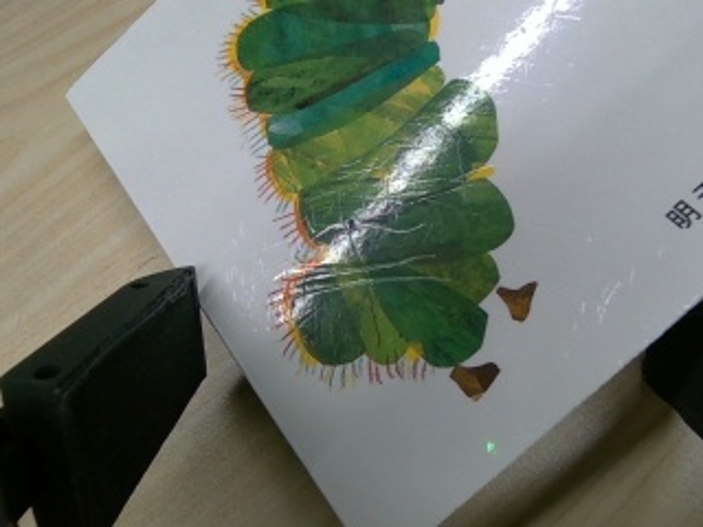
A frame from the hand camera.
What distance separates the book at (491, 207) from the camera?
7.1 cm

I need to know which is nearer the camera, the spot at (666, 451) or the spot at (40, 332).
the spot at (666, 451)

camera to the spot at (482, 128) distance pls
7.3 cm

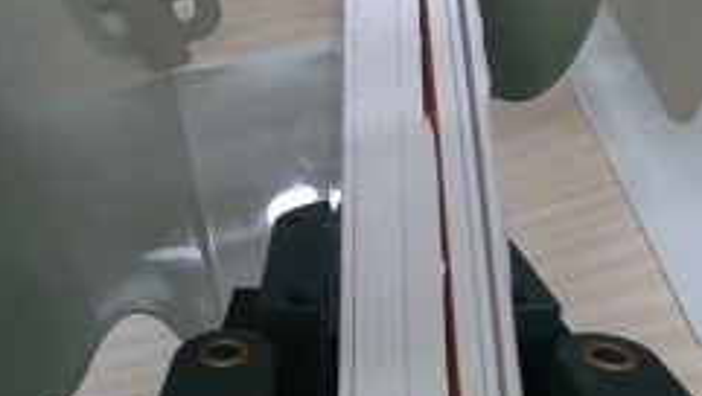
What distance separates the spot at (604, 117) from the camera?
21.9 cm

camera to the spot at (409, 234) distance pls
7.7 cm

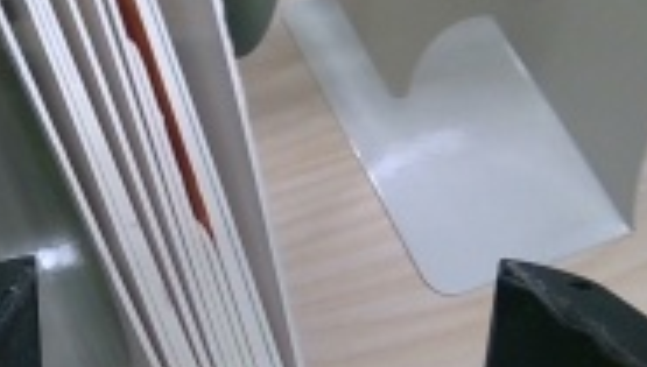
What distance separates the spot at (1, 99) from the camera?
26.2 cm

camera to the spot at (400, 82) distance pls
27.4 cm

